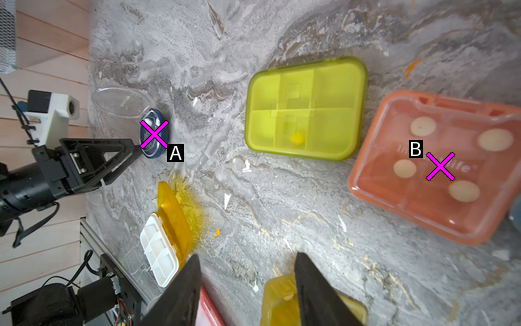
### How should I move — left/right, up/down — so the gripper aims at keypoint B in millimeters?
The end effector points straight at keypoint B after shifting 109 mm to the right and 38 mm up.

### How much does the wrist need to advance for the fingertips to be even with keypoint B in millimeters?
Along the tool axis, keypoint B sits beyond the tool tip by 31 mm.

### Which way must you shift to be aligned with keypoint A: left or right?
Compared with the jaws, keypoint A is off to the left.

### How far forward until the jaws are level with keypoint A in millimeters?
The along-axis distance from the fingertips to keypoint A works out to 204 mm.

